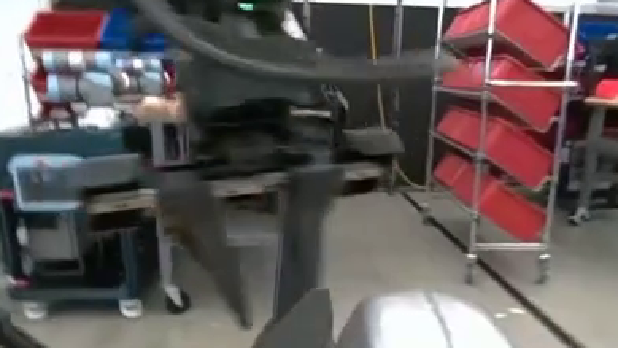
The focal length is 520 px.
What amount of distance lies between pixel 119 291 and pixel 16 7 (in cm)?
302.3

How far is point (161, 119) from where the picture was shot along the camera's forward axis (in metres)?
2.284

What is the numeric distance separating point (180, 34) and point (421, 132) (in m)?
4.171

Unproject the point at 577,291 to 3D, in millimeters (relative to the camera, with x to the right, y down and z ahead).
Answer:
(1504, 658, 2786)

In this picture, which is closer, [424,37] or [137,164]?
[137,164]

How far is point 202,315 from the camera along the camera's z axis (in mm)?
2435

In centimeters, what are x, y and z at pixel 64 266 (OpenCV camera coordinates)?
(-121.2, 45.8, 252.3)

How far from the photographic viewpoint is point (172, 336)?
7.335 ft

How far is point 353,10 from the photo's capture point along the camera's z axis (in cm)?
472.7

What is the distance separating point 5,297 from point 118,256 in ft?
1.999

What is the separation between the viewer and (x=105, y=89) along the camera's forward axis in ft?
7.662

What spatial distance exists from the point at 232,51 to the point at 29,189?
2272mm

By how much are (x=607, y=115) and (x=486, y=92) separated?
5.328 feet

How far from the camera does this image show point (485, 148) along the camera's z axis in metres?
2.942

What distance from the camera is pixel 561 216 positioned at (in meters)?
4.141

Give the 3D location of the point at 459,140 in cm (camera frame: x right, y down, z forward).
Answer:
(97.2, -20.9, 331.8)

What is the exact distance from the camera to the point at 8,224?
237.0 centimetres

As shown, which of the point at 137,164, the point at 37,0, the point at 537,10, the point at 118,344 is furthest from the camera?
the point at 37,0

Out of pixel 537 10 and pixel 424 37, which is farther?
pixel 424 37

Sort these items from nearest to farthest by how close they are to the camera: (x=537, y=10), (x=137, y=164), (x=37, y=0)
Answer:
(x=137, y=164) < (x=537, y=10) < (x=37, y=0)

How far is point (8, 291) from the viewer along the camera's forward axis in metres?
2.422

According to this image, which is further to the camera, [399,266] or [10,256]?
[399,266]

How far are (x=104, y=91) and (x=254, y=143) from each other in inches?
88.43
